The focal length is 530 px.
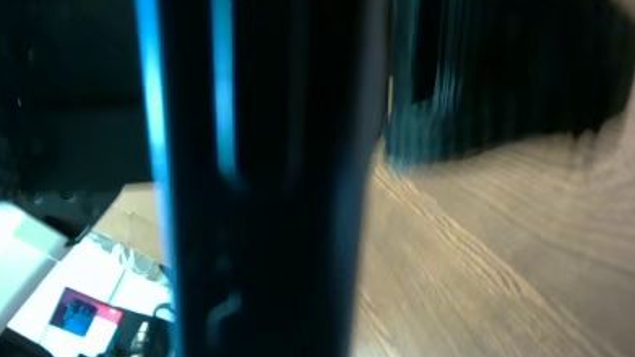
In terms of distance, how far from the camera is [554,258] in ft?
1.577

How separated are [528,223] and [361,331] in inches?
11.27

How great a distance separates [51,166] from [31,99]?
0.052ft

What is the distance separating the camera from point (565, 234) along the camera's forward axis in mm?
484

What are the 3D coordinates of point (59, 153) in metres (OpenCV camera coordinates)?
(-0.058, -0.006, 0.114)

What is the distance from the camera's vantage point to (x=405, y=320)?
638mm

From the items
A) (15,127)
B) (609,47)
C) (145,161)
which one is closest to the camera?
(609,47)

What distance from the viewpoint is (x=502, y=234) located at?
562 millimetres

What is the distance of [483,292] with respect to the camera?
21.24 inches

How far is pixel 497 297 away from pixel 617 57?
1.625 ft

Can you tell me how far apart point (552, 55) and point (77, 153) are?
9.7cm

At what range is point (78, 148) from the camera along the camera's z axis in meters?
0.116

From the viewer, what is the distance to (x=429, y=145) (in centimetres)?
10.2

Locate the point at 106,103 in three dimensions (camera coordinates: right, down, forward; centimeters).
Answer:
(-4.8, -1.7, 11.6)

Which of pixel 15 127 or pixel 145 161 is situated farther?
pixel 145 161

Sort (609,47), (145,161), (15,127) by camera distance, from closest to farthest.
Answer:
(609,47) < (15,127) < (145,161)

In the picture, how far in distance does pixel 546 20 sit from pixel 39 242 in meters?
0.252

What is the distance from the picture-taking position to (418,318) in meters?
0.616

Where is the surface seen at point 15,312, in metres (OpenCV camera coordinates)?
(-0.173, 0.076, 0.283)

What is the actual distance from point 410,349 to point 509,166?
23.6cm

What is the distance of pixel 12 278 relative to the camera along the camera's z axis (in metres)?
0.265

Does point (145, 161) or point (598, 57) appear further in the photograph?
point (145, 161)
